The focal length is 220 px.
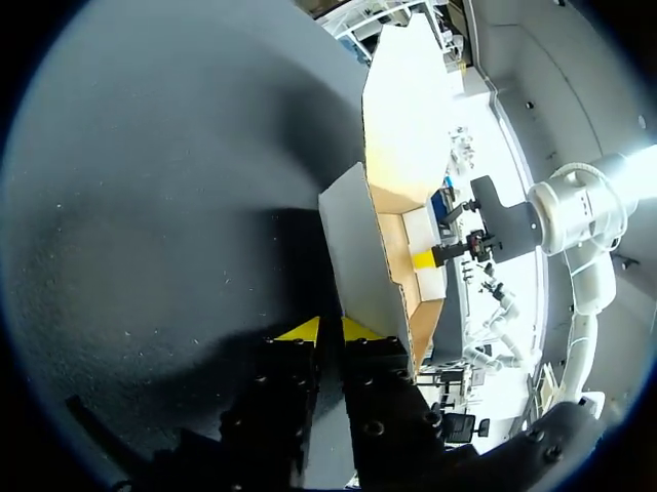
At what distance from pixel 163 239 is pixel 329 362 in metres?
0.114

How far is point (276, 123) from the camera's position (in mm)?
131

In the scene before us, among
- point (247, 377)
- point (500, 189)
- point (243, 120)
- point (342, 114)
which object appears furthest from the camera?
point (500, 189)

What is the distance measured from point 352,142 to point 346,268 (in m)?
0.167

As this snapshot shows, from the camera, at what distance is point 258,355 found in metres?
0.074

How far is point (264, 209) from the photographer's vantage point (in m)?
0.111

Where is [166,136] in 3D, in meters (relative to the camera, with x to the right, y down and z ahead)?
(-0.074, -0.047, 0.069)

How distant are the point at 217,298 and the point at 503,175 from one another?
5231 millimetres

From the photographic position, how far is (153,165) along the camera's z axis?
6.3 centimetres

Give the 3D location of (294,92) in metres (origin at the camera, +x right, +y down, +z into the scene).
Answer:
(-0.032, -0.129, 0.156)

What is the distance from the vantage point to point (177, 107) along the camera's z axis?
72 millimetres

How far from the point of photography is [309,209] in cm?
14.1

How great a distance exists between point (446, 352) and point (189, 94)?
4.976ft

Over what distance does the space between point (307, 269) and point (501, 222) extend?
9.09 inches

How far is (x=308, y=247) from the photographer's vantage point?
132 millimetres

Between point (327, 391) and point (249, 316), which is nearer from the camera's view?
point (249, 316)

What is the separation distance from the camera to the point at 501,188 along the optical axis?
137.16 inches

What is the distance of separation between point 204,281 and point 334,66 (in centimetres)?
35.5

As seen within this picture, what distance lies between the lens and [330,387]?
4.61 inches

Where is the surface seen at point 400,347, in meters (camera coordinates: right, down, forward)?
(0.028, 0.044, 0.077)

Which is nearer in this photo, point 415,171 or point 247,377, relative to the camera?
point 247,377

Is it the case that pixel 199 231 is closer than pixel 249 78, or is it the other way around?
pixel 199 231

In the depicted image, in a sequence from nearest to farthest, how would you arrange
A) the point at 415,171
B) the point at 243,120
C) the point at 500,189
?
1. the point at 243,120
2. the point at 415,171
3. the point at 500,189
